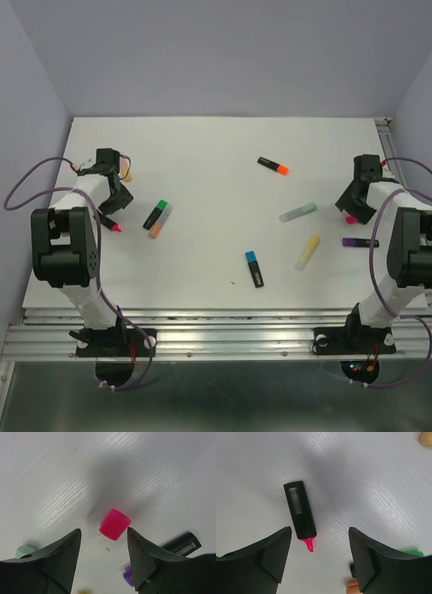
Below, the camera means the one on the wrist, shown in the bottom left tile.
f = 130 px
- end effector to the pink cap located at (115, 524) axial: 8 millimeters.
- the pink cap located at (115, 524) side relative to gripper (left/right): Right.
